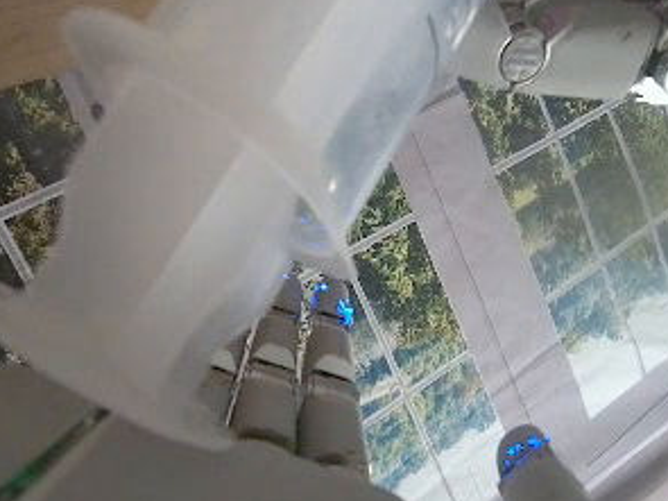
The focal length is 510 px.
closer one (the spot at (524,103), the spot at (26,48)): The spot at (26,48).
the spot at (587,123) camera depth: 82 cm.
nearest pick (the spot at (666,159), the spot at (410,155)): The spot at (410,155).
depth at the spot at (589,425): 76 cm.
range the spot at (571,245) to the spot at (410,155): 30 cm.
